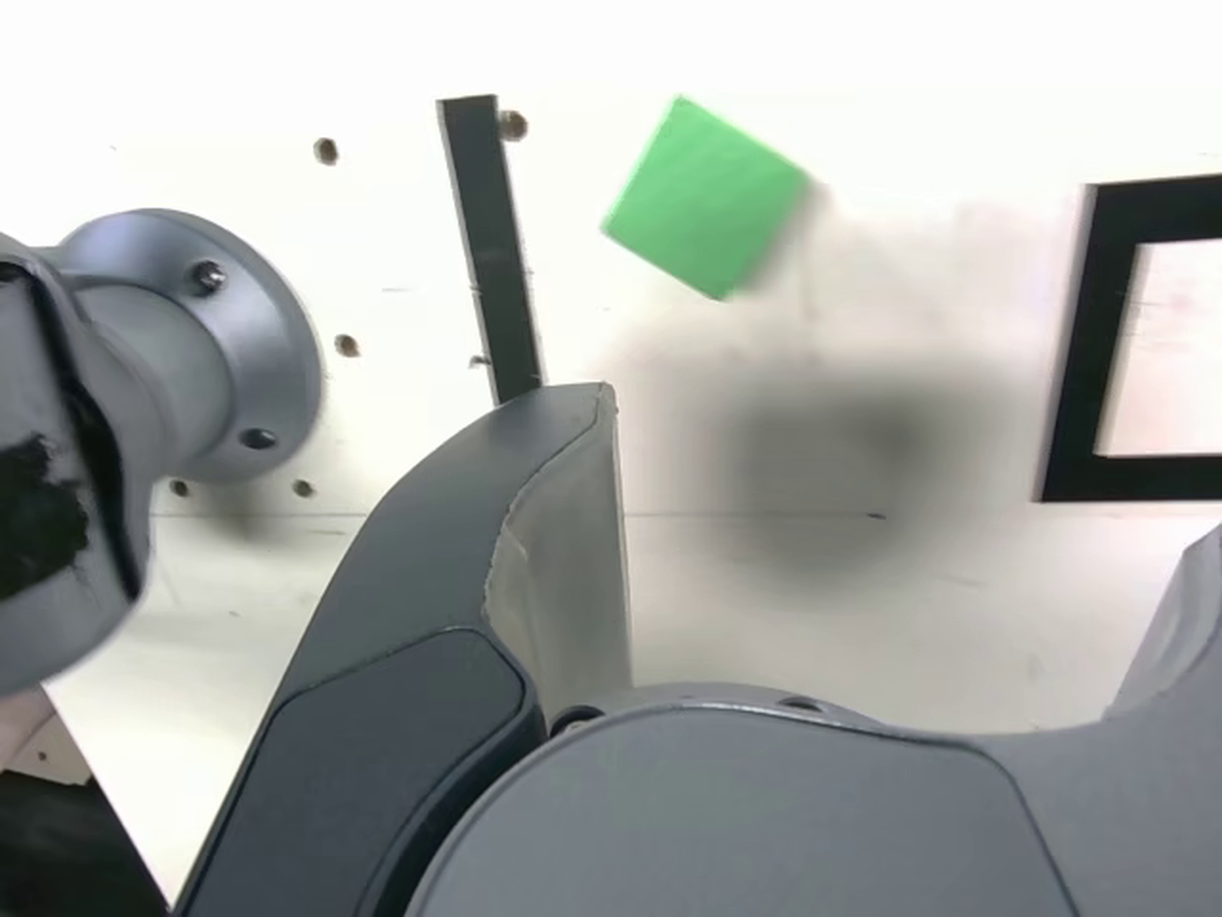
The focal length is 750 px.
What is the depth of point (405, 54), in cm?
22.6
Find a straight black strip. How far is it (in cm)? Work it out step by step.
Location: (491, 249)
Edges: (467, 252), (520, 243)
Size in pixels = √((520 - 467)² + (252 - 243)²) = 54 px
Real size ≈ 1.8 cm
Depth = focal length · real size / size in pixels = 750 · 1.8 / 54 = 25.0 cm
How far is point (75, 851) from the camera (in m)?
1.011
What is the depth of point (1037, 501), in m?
0.259
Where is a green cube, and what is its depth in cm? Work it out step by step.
Location: (707, 197)
Edges: (663, 271), (746, 133)
Size in pixels = √((746 - 663)² + (271 - 133)²) = 161 px
Real size ≈ 4.0 cm
Depth = focal length · real size / size in pixels = 750 · 4.0 / 161 = 18.6 cm
